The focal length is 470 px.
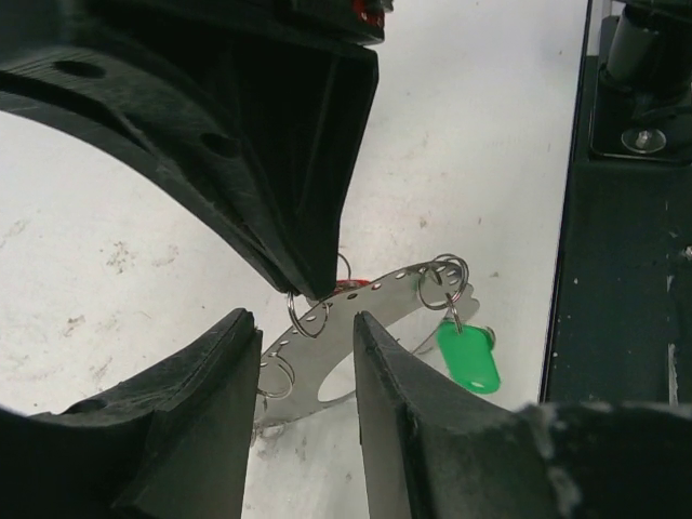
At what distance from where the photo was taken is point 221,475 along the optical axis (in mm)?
99

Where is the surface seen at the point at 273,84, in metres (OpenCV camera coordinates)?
(-0.018, -0.042, 0.113)

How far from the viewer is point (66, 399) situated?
331 millimetres

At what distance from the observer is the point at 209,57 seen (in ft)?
0.284

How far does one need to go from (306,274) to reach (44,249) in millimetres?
395

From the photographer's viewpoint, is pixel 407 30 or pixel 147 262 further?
pixel 407 30

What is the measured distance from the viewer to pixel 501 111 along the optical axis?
17.12 inches

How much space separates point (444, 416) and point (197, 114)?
0.068 meters

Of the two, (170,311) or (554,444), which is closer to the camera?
(554,444)

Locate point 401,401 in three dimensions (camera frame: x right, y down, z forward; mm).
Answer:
(9, 23, 77)

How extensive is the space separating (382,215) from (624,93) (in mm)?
230

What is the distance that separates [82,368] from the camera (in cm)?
34.4

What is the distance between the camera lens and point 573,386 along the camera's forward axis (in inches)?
11.21

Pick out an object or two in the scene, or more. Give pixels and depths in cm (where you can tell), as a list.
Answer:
- black base plate (663, 324): 29.8 cm
- keyring (461, 284)

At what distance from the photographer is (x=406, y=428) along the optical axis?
0.187 feet

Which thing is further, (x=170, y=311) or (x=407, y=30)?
(x=407, y=30)

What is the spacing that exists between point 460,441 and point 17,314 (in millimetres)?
454

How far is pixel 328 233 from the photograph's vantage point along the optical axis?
15.2 cm
